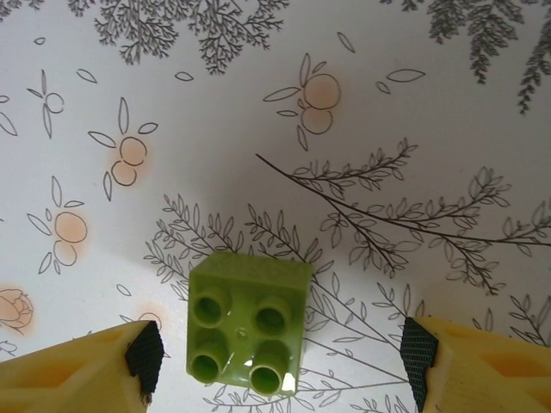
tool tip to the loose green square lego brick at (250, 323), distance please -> 1.2cm
